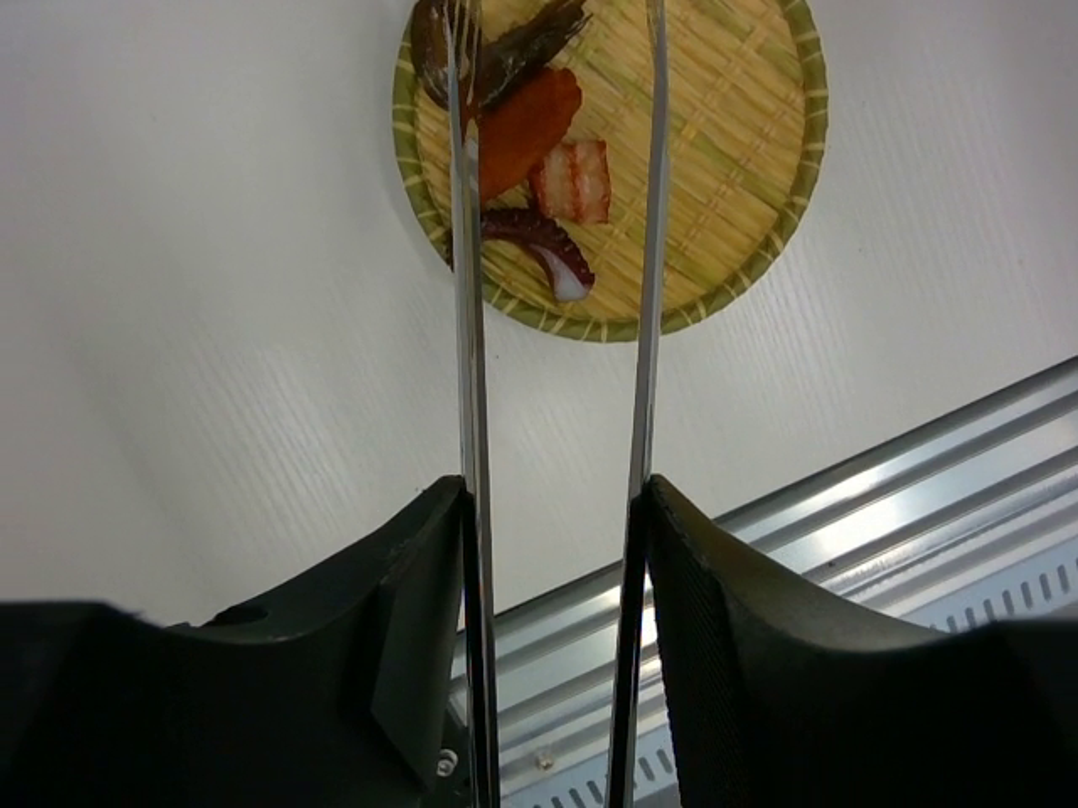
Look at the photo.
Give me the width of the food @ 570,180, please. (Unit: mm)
34 millimeters.
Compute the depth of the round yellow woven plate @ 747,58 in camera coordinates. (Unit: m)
0.271 meters.
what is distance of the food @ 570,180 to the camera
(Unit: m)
0.271 meters.
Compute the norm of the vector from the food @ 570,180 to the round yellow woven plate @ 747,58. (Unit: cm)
9.0 centimeters.
